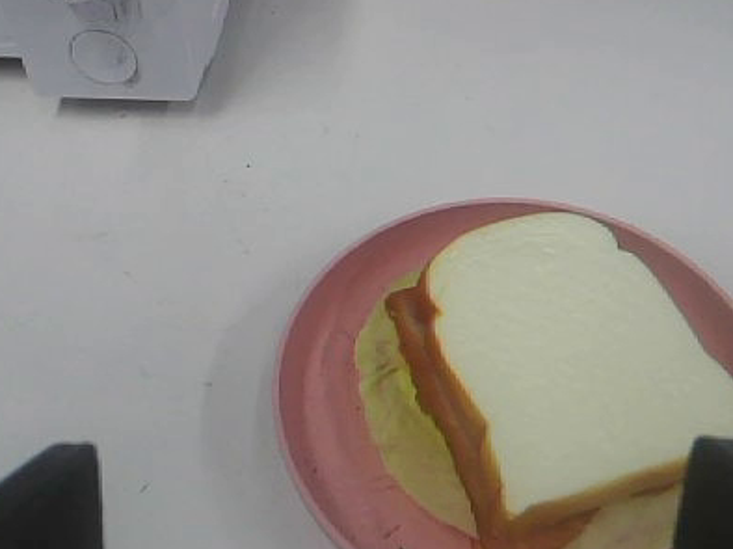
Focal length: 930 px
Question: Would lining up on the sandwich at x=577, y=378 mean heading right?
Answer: yes

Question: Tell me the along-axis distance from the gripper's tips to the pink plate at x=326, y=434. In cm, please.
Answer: 24.2 cm

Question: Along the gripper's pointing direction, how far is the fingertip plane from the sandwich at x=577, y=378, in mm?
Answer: 219 mm

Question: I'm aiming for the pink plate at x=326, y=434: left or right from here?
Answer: left

